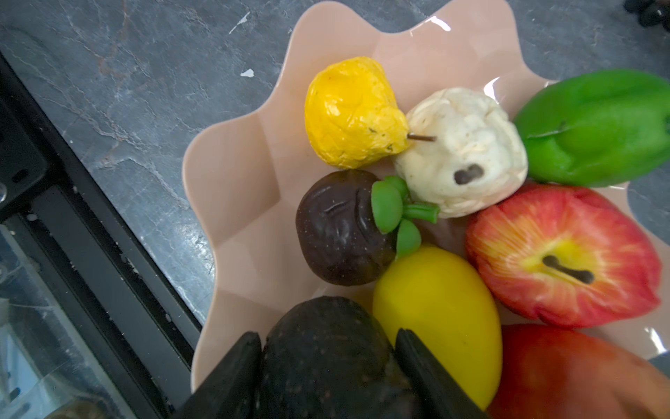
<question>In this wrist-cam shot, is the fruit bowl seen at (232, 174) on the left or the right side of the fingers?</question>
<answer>Left, as far as I can tell.</answer>
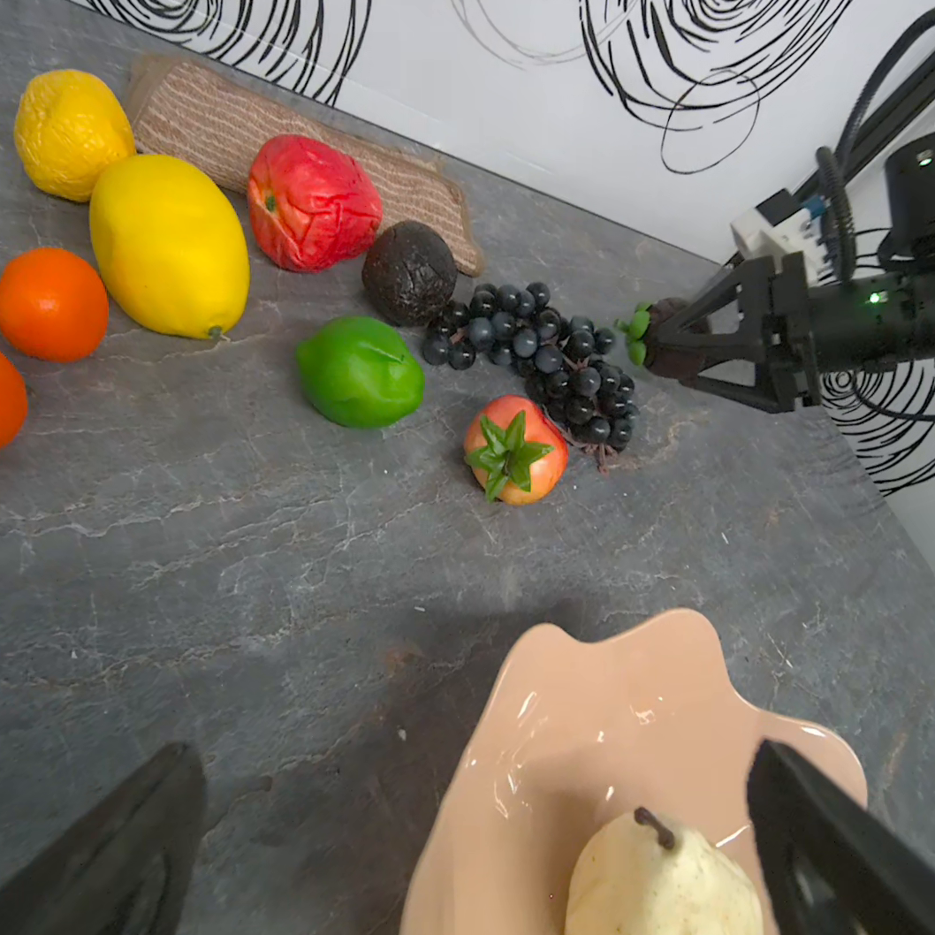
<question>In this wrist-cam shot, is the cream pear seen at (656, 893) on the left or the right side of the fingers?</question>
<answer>Right, as far as I can tell.</answer>
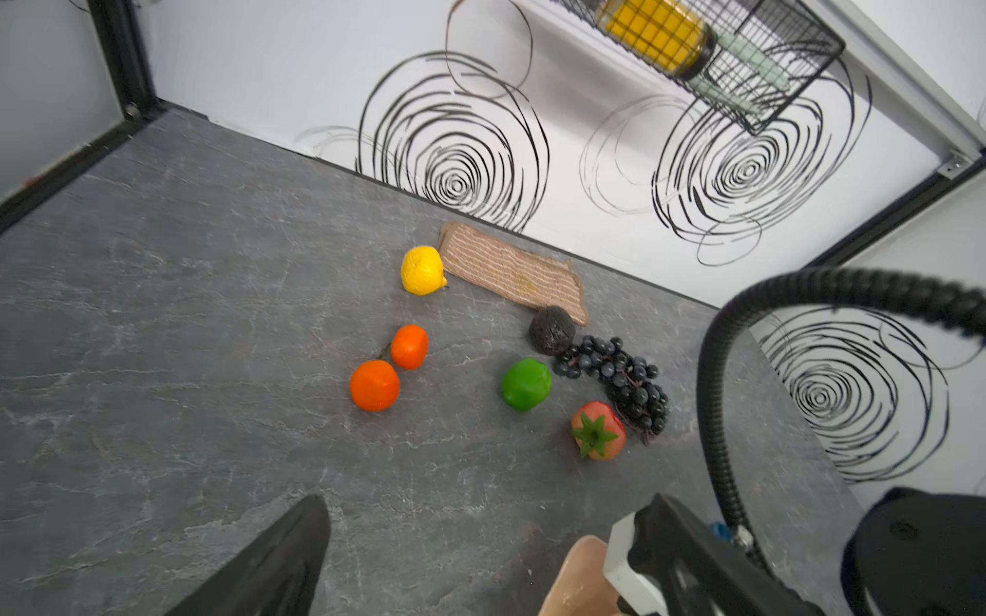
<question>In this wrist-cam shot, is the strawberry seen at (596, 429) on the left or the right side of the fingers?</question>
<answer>Right, as far as I can tell.</answer>
